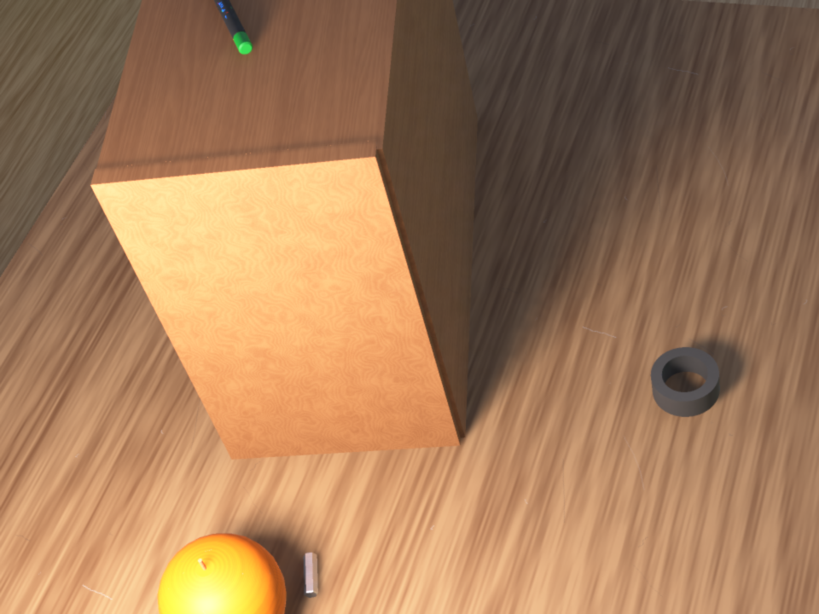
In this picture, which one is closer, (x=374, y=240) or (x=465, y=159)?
(x=374, y=240)

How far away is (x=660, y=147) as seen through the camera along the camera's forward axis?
3.897ft

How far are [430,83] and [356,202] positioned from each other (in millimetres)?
195

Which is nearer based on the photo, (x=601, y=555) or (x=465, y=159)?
(x=601, y=555)

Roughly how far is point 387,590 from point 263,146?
1.057ft

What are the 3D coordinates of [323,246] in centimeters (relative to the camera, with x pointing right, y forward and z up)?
(-5.2, 87.9, 3.7)

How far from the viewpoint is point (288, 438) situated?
104.4 centimetres

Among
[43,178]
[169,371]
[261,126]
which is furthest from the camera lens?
[43,178]

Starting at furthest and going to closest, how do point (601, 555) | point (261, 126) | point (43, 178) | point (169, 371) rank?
point (43, 178) → point (169, 371) → point (601, 555) → point (261, 126)

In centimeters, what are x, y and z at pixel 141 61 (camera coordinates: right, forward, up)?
(-17.0, 91.5, 15.5)

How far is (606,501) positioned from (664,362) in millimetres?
112

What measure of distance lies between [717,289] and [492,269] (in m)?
0.17

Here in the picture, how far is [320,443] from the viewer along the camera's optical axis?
104.7 centimetres

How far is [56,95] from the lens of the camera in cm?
244.0

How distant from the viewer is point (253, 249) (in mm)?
885

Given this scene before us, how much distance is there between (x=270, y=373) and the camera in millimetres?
983

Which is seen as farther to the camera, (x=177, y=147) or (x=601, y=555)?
(x=601, y=555)

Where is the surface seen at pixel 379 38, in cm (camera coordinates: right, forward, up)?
(-1.9, 88.4, 16.4)

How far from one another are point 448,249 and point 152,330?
27.8 cm

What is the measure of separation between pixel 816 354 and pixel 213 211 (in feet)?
1.47

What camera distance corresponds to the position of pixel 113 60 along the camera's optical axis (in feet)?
8.10

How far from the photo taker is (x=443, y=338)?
97.9 cm

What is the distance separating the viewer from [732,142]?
1176mm
